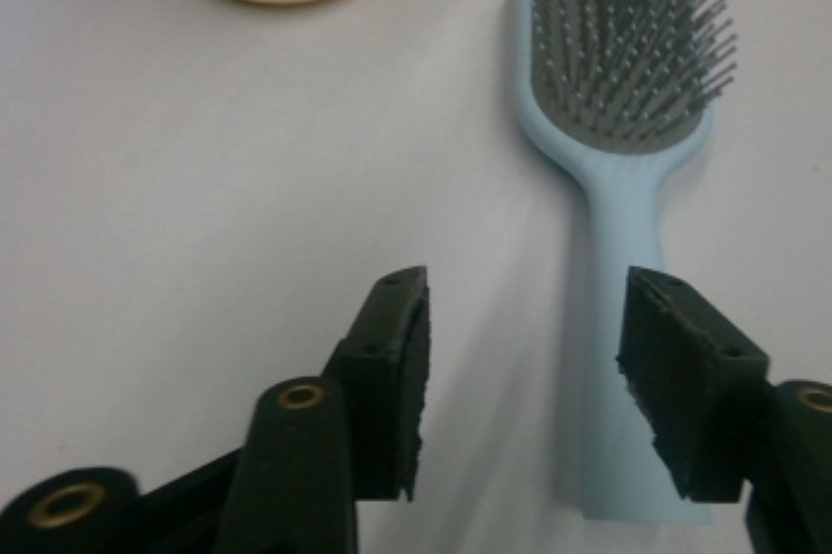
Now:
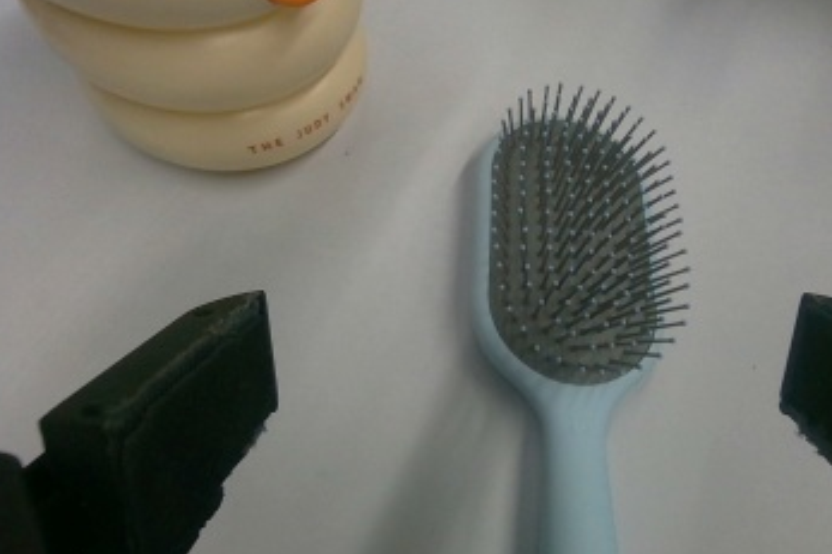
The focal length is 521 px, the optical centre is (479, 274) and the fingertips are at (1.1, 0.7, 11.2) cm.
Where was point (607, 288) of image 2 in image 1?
[651, 47]
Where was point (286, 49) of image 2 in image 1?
out of view
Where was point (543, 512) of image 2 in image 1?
[591, 274]
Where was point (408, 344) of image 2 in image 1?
[455, 143]
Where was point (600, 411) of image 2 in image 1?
[648, 178]
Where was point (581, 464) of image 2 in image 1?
[629, 224]
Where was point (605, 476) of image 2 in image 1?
[655, 237]
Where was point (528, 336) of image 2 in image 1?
[572, 109]
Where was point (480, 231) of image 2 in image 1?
[522, 30]
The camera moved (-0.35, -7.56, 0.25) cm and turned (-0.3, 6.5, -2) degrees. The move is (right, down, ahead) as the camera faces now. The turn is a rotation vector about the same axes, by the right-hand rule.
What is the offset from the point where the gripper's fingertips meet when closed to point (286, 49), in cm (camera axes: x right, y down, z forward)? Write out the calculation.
In image 1: out of view, so can't triangulate
Depth by eye ~ 15.5 cm
Right of the camera = (x - centre x) * depth / focal length = (286 - 479) * 15.5 / 521 = -5.7 cm
Down from the camera = (y - centre y) * depth / focal length = (49 - 274) * 15.5 / 521 = -6.7 cm
From the fingertips = (right, down, depth) - fingertips = (-5.7, -6.7, 15.5) - (1.1, 0.7, 11.2) = (-6.8, -7.4, 4.3) cm
Between the fingers? no
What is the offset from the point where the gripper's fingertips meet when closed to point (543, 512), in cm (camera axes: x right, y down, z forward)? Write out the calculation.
In image 1: (591, 274)
Lens distortion: small
Without the rotation = (591, 274) rotated by (0.3, -6.5, 2) degrees = (530, 274)
Shift in y = 274 - 512 = -238 px
Pixels from centre = 274 - 274 = 0 px
Depth = (focal length * move down - pixels from centre * move ahead) / shift = (521 * (-7.56) - 0 * 0.25) / (-238) = (-3938.76 - 0) / (-238) = -3938.76 / (-238) = 16.5 cm
Right of the camera = (x - centre x) * depth / focal length = (543 - 479) * 16.5 / 521 = 2.0 cm
Down from the camera = (y - centre y) * depth / focal length = (512 - 274) * 16.5 / 521 = 7.5 cm
From the fingertips = (right, down, depth) - fingertips = (2.0, 7.5, 16.5) - (1.1, 0.7, 11.2) = (0.9, 6.8, 5.3) cm
Between the fingers? no
